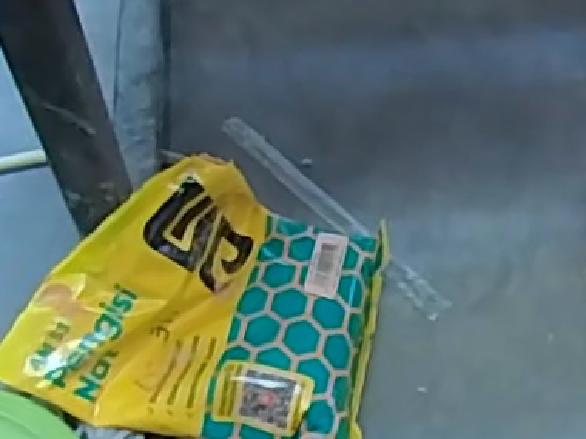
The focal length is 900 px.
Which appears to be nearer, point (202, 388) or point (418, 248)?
point (202, 388)

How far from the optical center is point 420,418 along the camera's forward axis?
0.54 meters

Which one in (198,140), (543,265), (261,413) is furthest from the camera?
(198,140)

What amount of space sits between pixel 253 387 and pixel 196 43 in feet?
1.07

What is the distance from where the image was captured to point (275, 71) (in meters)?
0.70

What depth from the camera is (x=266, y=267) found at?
0.54m

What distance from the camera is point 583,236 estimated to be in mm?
602

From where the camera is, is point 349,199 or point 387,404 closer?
point 387,404

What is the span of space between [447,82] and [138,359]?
329 millimetres

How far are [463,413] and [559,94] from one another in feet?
0.89

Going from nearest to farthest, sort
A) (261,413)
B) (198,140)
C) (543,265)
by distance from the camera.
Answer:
(261,413), (543,265), (198,140)

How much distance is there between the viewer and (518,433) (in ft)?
1.73

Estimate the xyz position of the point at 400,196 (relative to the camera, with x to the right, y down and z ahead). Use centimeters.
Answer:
(7.5, -1.6, 63.1)

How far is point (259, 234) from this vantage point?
574 mm

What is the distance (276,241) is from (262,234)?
0.02 metres

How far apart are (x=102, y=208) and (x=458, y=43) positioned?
13.88 inches

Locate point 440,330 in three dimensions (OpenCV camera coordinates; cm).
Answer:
(9.2, 7.0, 56.4)

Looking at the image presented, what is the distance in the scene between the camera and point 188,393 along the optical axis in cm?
49.4

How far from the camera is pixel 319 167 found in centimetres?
64.3

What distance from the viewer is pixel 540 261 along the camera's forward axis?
59.3cm

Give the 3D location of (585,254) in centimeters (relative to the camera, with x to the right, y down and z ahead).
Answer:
(19.4, 2.4, 59.4)

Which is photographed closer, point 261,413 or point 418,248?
point 261,413

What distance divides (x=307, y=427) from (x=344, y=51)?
0.33 meters
